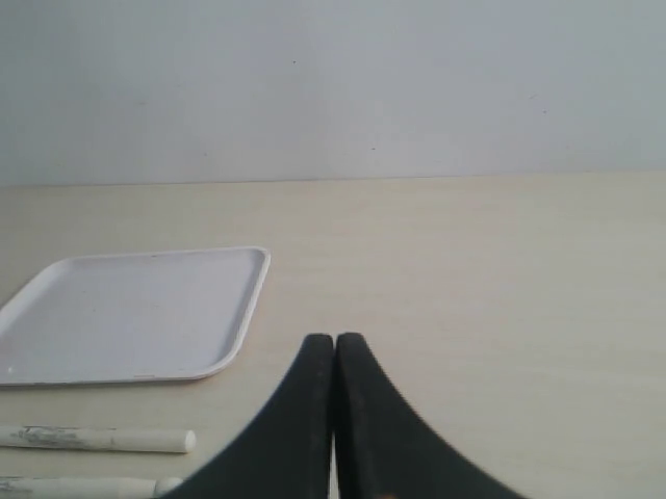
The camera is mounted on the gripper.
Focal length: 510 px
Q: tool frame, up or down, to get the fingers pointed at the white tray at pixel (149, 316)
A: down
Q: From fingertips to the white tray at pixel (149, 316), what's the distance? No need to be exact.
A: ~0.40 meters
